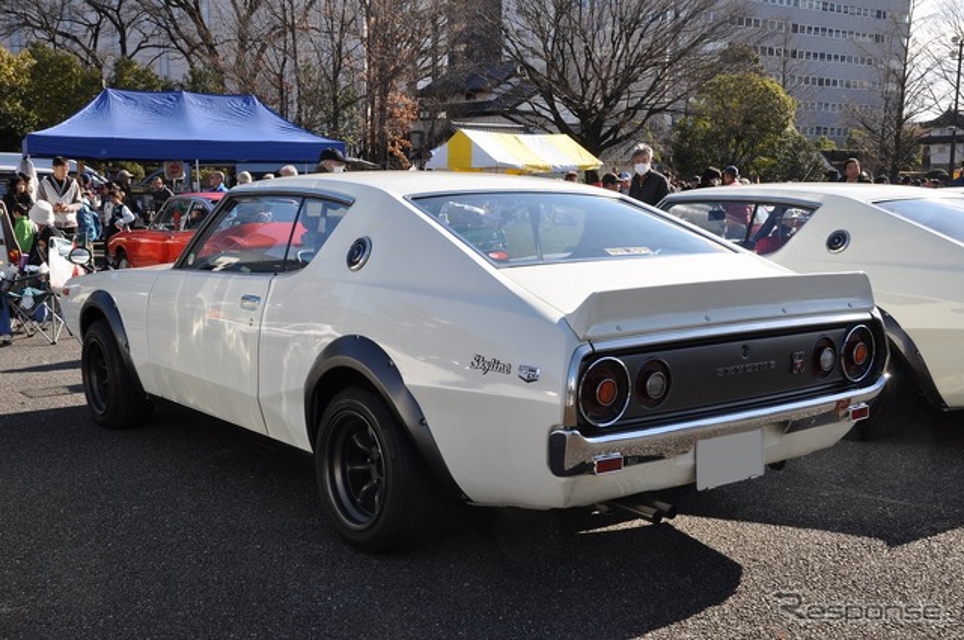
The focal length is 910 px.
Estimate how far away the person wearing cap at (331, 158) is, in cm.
976.6
